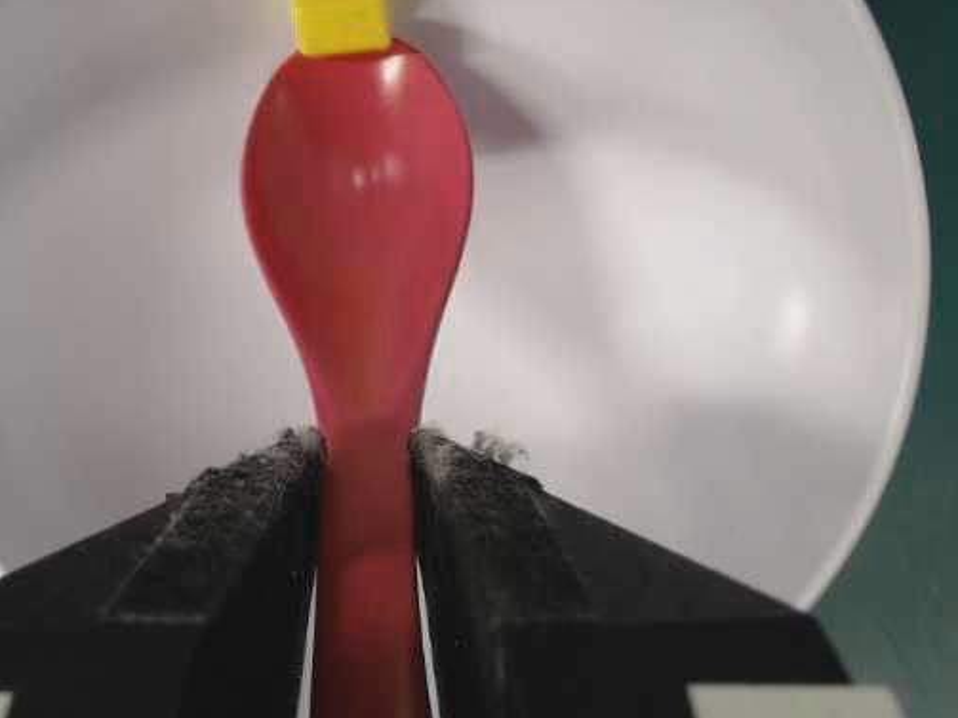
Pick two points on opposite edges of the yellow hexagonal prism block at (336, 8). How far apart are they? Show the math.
Actual span ≈ 1.4 cm
Edges: (292, 11), (387, 5)
Span in the image = √((387 - 292)² + (11 - 5)²) = 95 px
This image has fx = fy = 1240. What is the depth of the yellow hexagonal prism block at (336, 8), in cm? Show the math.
Depth = focal length · actual span / span in the image = 1240 · 1.4 / 95 = 18.3 cm
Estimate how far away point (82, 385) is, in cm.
21.3
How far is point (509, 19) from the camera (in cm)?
19.5
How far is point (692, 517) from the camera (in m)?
0.20
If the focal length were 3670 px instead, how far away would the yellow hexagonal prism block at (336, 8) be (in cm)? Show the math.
Depth = focal length · actual span / span in the image = 3670 · 1.4 / 95 = 54.1 cm
